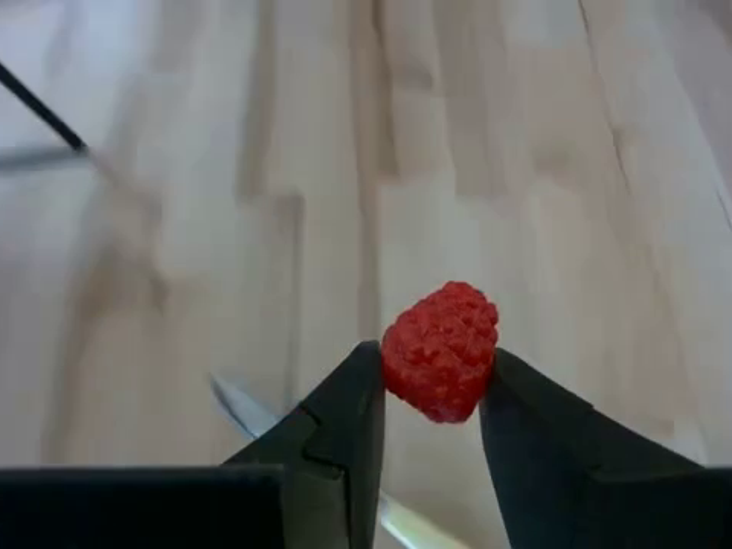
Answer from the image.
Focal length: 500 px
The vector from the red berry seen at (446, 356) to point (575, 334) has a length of 15.3 cm.
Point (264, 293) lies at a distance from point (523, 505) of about 20.7 cm.
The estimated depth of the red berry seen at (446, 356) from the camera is 9.3 cm.
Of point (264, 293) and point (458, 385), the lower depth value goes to point (458, 385).
